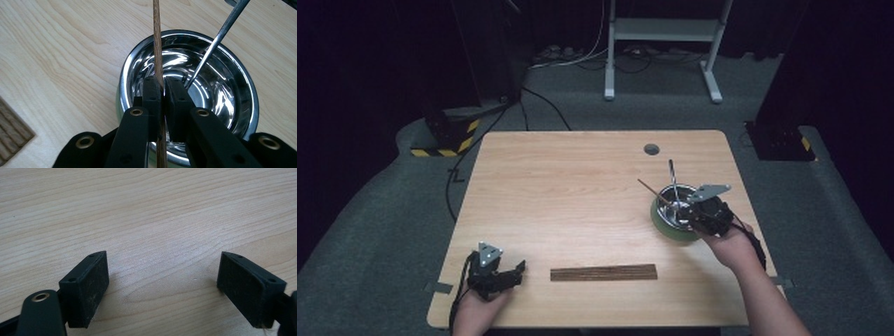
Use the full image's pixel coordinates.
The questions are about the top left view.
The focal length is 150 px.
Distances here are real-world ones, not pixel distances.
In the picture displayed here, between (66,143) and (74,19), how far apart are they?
0.550 ft

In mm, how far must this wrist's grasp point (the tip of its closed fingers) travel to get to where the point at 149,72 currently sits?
63

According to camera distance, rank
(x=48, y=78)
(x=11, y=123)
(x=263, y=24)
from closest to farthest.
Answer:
(x=11, y=123) → (x=48, y=78) → (x=263, y=24)

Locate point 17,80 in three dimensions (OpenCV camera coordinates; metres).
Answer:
(-0.150, -0.004, 0.174)

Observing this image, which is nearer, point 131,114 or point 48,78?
point 131,114

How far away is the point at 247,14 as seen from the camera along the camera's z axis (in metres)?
0.280

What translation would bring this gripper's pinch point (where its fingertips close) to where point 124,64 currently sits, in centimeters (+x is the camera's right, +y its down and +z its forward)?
(-3.1, -2.7, 3.2)

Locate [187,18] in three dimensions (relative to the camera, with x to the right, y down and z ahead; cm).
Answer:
(6.6, -11.0, 25.2)

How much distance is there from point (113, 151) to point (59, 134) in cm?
14.0

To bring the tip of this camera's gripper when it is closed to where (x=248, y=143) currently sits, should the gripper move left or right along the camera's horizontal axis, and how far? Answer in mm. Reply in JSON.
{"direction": "right", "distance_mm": 31}

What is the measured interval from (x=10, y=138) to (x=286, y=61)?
38.9 centimetres

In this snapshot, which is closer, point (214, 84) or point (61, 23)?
point (214, 84)

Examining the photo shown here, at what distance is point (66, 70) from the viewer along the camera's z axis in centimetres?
18.7

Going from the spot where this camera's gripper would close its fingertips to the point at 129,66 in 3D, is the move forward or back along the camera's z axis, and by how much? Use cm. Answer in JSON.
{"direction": "forward", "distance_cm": 3.2}

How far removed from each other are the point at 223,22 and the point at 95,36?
0.214 m

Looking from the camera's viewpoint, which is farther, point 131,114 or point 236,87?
point 236,87

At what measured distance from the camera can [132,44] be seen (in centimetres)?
21.6

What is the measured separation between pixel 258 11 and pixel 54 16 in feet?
1.158

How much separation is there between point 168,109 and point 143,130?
31 mm

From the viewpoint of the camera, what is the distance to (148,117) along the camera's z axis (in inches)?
2.80

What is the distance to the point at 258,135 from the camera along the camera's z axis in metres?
0.061

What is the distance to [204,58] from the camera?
0.567ft

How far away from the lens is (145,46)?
0.156 m

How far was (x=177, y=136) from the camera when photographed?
8.1cm

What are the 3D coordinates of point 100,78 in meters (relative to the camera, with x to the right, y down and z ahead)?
(-0.059, -0.008, 0.190)

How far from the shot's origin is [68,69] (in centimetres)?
18.8

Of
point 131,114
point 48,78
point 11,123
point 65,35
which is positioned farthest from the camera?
point 65,35
